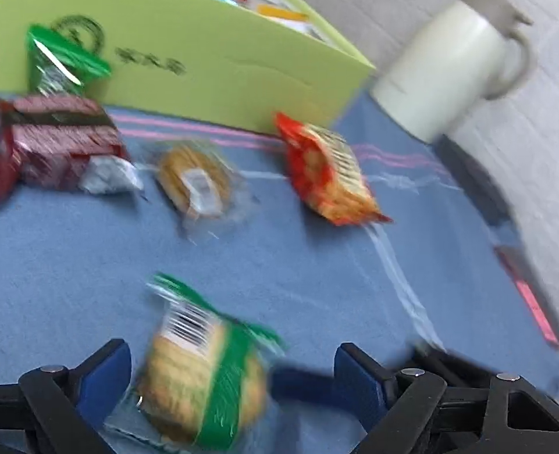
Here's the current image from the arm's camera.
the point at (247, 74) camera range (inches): 11.3
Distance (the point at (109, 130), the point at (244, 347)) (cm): 12.1
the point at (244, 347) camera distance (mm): 145
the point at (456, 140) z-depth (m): 0.674
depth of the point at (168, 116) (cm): 28.8
